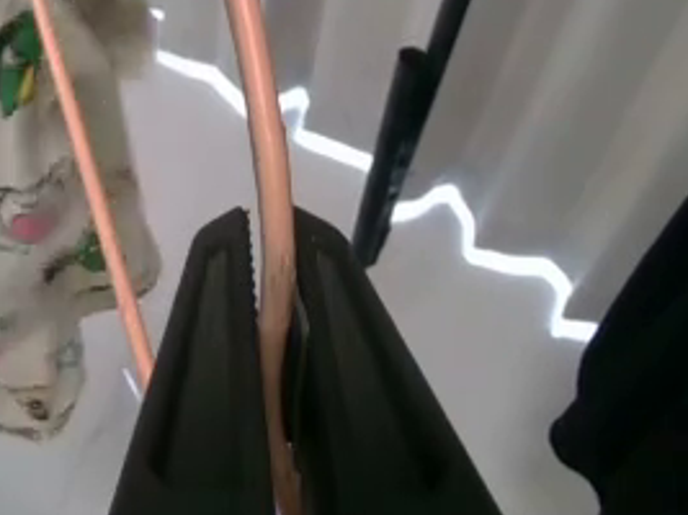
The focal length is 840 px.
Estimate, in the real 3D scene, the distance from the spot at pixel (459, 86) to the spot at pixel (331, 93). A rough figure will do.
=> Around 0.3 m
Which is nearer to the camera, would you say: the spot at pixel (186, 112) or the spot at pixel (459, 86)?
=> The spot at pixel (459, 86)
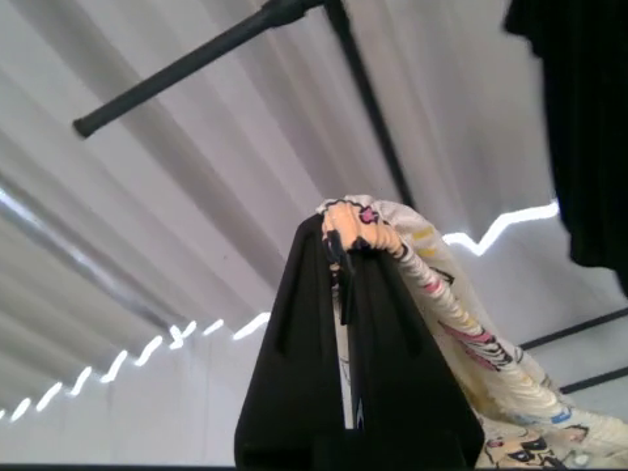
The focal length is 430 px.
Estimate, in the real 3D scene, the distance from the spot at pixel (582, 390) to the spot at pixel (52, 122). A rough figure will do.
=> Around 1.5 m
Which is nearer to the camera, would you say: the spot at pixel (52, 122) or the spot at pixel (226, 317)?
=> The spot at pixel (52, 122)
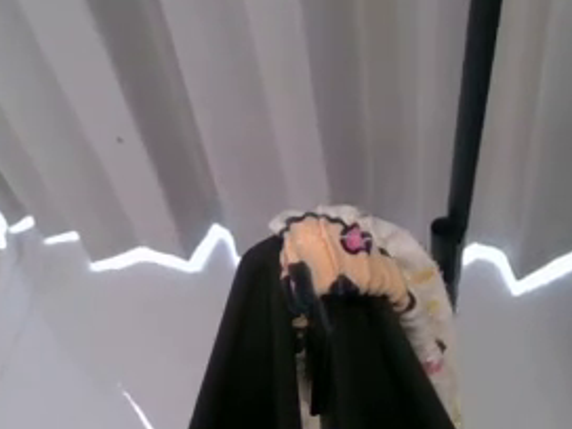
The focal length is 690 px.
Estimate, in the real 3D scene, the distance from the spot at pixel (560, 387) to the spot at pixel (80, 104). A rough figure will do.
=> Around 1.0 m
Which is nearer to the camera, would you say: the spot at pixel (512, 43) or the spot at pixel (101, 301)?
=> The spot at pixel (512, 43)
